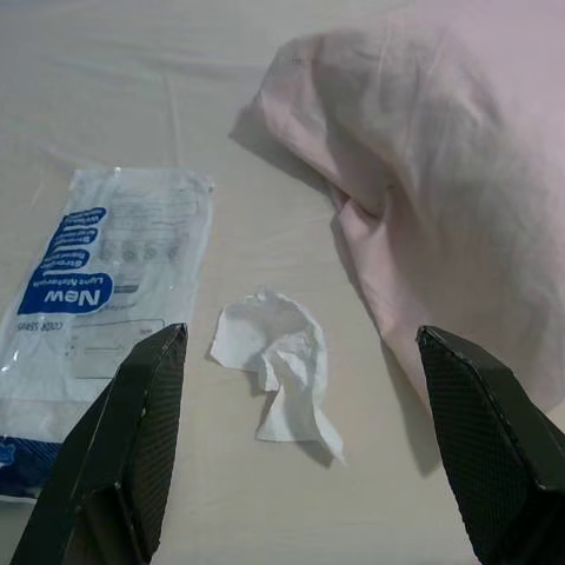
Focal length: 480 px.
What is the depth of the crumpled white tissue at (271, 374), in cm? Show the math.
True size ≈ 11.2 cm
Edge pixels: (257, 293), (283, 441)
Size in pixels = √((283 - 257)² + (441 - 293)²) = 150 px
Depth = focal length × true size / size in pixels = 480 × 11.2 / 150 = 35.8 cm
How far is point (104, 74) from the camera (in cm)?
65.2
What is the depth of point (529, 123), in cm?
32.6
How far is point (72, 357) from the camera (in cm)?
39.3
